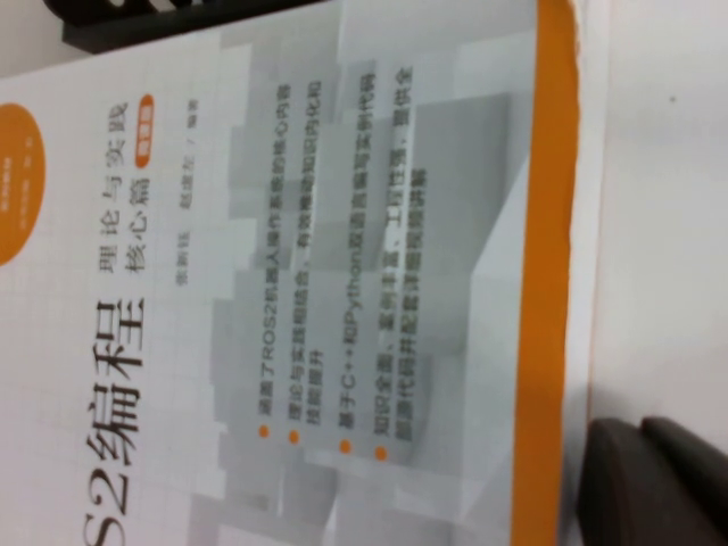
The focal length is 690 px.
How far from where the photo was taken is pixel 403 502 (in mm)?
130

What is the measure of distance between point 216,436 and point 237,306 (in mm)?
30

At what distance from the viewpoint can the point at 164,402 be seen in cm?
16.6

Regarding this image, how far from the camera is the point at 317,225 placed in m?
0.142

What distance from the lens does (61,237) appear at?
19.0cm

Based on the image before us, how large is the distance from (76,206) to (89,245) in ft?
0.040

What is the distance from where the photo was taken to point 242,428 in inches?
5.99

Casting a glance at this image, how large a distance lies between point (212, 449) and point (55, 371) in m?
0.061

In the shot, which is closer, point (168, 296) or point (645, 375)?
point (645, 375)

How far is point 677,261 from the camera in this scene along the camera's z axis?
123 millimetres

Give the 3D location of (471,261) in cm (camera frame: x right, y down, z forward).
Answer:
(2.0, -0.5, 12.4)

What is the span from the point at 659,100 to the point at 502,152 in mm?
31

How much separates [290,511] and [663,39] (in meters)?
0.117

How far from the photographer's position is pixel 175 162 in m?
0.167

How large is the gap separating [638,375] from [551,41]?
61mm

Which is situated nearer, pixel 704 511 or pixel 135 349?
pixel 704 511

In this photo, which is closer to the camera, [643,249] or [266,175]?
[643,249]

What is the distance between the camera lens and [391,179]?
134 millimetres

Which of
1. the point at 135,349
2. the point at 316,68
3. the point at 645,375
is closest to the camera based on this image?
the point at 645,375

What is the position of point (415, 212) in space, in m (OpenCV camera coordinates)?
(0.010, -0.014, 0.131)

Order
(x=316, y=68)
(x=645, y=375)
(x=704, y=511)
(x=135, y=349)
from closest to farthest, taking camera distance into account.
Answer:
1. (x=704, y=511)
2. (x=645, y=375)
3. (x=316, y=68)
4. (x=135, y=349)

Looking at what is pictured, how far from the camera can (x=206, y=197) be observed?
16.0 centimetres

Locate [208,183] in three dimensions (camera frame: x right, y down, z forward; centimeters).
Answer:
(-3.5, -2.4, 16.0)
